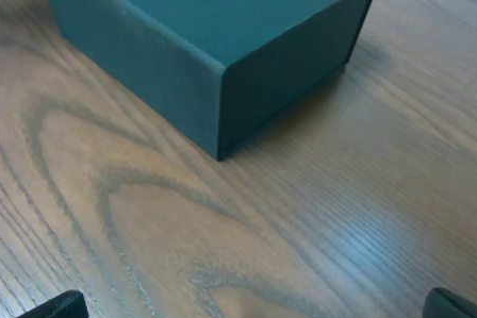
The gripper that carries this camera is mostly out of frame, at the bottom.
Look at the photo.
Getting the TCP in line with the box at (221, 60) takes 1 inch left and 2 inches up.
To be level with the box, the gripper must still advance 5 inches.
